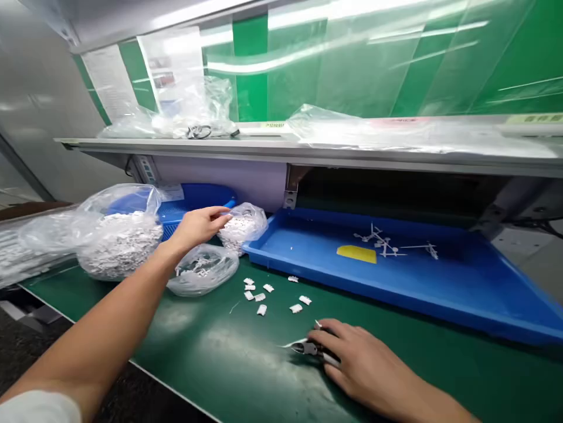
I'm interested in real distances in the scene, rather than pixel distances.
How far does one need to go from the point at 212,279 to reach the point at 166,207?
1.650 feet

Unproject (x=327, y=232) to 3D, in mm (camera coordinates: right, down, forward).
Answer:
(156, 94, 673)

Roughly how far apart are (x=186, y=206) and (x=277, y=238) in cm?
43.3

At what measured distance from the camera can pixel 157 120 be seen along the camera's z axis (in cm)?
47.6

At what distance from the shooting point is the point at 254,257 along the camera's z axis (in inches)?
18.80

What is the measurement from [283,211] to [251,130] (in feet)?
1.278

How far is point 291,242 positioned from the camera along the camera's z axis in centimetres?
59.4

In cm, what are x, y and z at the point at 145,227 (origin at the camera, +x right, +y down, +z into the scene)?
(-31.5, 4.7, 39.0)

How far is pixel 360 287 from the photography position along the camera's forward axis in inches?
15.76

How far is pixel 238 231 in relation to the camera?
51.7 centimetres

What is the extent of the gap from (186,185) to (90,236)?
50.2 cm

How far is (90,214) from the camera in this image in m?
0.330

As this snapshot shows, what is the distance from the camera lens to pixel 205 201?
71.6 centimetres

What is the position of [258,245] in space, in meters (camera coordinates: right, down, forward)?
(-0.069, 0.132, 0.544)

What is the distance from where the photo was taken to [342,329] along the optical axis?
0.306 meters

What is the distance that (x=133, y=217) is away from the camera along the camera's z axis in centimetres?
40.0
